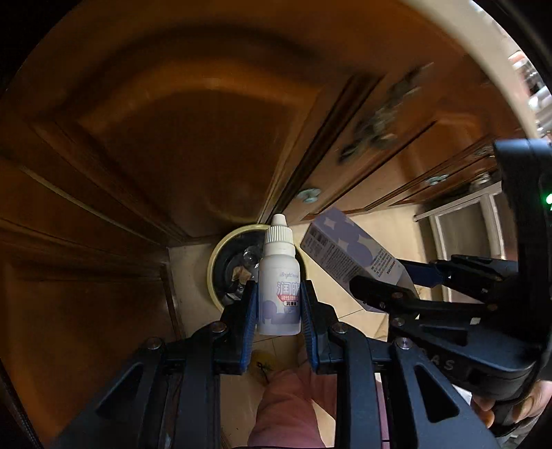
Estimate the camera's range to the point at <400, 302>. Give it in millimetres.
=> Approximately 97 mm
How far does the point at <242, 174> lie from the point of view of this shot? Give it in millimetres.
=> Approximately 249 mm
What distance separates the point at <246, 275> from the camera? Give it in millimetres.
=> Approximately 610 mm
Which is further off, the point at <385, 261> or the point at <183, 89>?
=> The point at <385, 261>
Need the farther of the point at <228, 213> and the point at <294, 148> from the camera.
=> The point at <228, 213>
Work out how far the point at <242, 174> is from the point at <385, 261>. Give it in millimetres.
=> Approximately 187 mm
